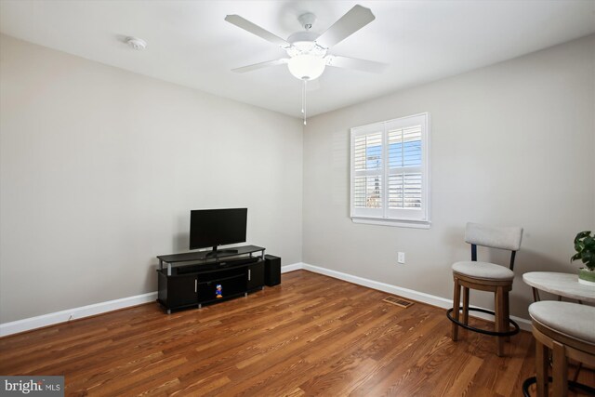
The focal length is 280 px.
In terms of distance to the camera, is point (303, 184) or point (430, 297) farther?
point (303, 184)

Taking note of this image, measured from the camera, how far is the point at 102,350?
2.15m

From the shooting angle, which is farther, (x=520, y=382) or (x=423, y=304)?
(x=423, y=304)

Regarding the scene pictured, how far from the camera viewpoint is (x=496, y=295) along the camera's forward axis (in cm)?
214

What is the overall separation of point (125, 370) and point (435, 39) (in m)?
3.47

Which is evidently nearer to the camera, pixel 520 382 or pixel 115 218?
pixel 520 382

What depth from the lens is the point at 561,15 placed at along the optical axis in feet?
6.60

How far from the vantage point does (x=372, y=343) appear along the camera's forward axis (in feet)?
7.61

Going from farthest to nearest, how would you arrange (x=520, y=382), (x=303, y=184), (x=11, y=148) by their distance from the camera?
(x=303, y=184), (x=11, y=148), (x=520, y=382)

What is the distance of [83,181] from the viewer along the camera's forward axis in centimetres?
273

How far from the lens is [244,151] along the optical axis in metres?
4.01

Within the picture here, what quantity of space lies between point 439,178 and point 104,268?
12.1 feet

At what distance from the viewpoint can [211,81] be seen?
3.24 metres

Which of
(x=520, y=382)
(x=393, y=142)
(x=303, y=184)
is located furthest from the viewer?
(x=303, y=184)

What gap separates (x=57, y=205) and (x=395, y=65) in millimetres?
3528

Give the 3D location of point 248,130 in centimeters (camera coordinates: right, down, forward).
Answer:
(-71, -99, 405)

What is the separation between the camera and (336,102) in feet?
12.8

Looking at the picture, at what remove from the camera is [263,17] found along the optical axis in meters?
2.08

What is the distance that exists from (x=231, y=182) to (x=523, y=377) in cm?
346

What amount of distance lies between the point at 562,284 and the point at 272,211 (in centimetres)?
332

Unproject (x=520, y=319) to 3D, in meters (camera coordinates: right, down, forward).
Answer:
(2.03, 1.10, 2.54)

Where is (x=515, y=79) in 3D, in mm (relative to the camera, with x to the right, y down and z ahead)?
(2052, -1120, 2617)

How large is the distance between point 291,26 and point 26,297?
3.24 m
